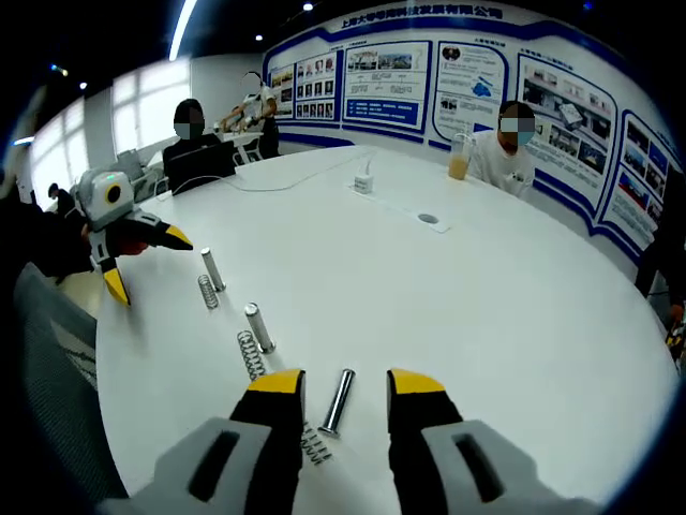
Looking through the camera, the spot at [291, 177] is about 58.1 cm away.
Of the spot at [358, 84] and the spot at [359, 206], the more distant from the viewpoint is the spot at [358, 84].
As the crow flies, the spot at [351, 354] to the spot at [316, 271] is 12.1 cm.
Of the two, the spot at [366, 425] and the spot at [521, 188], the farther is the spot at [521, 188].
The estimated depth of the spot at [316, 271] from the camera is 28.1 cm.
The z-distance from the camera to the spot at [351, 354] is 19.4 cm.
In the real scene, the spot at [358, 84] and the spot at [521, 188] are separated by 231.9 cm, point to point.
